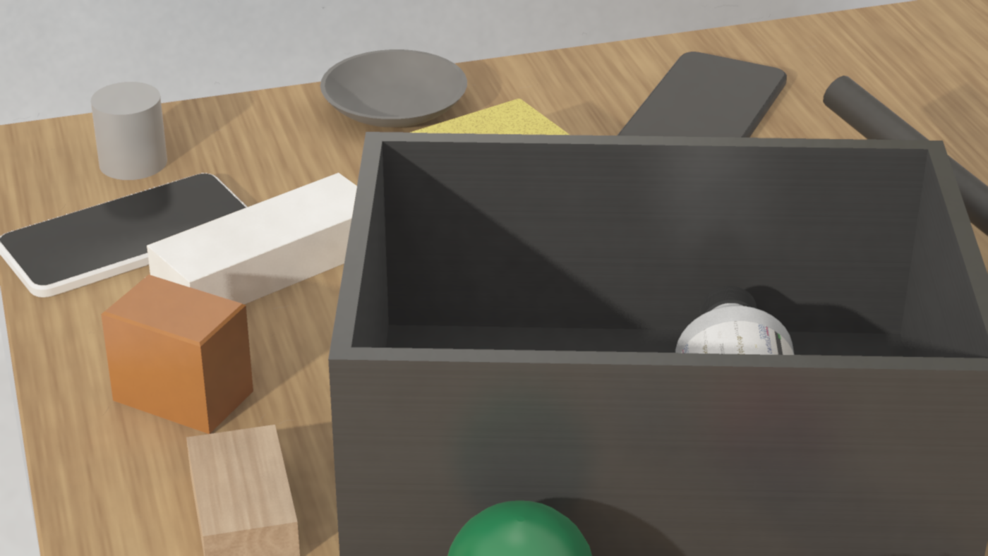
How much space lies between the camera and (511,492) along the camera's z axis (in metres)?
0.873

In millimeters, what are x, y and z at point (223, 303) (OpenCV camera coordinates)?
(-138, 13, 977)

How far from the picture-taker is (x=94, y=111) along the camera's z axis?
1.173 meters

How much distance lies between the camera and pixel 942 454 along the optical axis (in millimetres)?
853

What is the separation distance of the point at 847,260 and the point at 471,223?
0.203m

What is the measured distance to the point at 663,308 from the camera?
3.430 ft

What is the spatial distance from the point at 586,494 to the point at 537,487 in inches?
0.89

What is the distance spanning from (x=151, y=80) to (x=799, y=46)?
1.604 ft

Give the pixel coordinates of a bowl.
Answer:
[394, 87]

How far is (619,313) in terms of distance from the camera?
41.26 inches

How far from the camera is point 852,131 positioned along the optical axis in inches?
48.92

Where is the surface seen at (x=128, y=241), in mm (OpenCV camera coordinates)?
(-213, -21, 1117)

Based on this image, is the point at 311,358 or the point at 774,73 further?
the point at 774,73

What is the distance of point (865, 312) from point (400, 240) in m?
0.256

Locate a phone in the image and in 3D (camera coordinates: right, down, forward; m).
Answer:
(708, 99), at (0.141, -0.118, 1.261)

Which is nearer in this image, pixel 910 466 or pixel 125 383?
pixel 910 466

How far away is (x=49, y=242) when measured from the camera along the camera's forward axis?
1116 mm

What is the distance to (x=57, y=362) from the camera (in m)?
1.032

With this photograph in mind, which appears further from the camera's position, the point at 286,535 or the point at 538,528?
the point at 286,535
